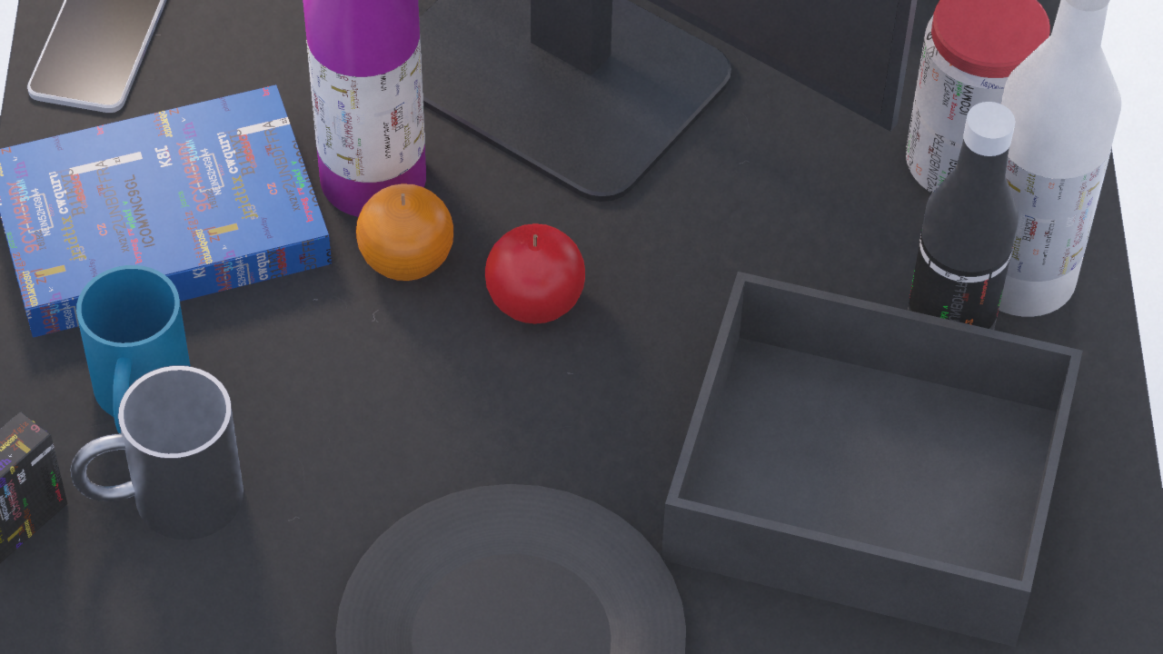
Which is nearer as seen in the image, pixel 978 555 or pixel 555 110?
pixel 978 555

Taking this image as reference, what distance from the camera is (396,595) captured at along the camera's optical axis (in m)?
1.800

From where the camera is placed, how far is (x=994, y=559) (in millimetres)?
1831

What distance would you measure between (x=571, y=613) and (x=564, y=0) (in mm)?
471

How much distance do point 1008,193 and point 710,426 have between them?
0.254 m

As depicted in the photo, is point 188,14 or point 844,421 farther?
point 188,14

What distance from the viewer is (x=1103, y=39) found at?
2965mm

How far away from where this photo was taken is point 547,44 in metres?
2.071

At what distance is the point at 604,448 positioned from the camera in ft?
6.173

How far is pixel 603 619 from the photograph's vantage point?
179.9 cm

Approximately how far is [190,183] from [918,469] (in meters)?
0.542

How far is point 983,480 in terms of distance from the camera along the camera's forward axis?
186.7cm

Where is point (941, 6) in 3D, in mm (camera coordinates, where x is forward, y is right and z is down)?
(1921, 245, -218)

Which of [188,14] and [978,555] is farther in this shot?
[188,14]

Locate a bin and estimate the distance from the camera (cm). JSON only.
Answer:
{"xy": [872, 458], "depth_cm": 187.6}

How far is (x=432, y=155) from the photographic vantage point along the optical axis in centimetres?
203.0

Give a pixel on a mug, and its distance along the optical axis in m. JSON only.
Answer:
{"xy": [127, 319], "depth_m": 1.899}

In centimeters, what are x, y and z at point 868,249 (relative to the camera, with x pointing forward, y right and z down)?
(198.5, 20.2, -5.5)

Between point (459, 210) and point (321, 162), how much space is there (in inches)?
4.08
